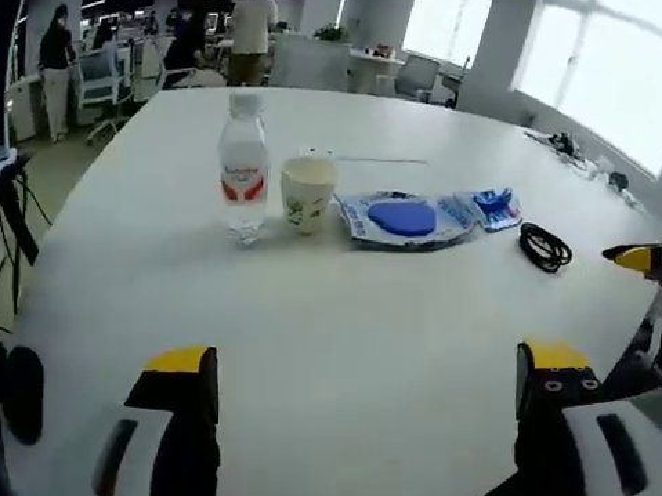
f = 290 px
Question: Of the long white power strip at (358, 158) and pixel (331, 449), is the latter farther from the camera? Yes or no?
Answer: no

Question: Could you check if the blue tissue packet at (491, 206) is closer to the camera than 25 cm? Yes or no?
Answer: no

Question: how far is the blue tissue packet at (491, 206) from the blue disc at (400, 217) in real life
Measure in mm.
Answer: 205 mm

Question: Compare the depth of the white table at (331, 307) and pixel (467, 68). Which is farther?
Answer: pixel (467, 68)

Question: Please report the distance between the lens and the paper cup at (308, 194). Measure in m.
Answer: 0.331 m

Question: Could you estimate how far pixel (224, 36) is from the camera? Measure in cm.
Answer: 249.5 cm

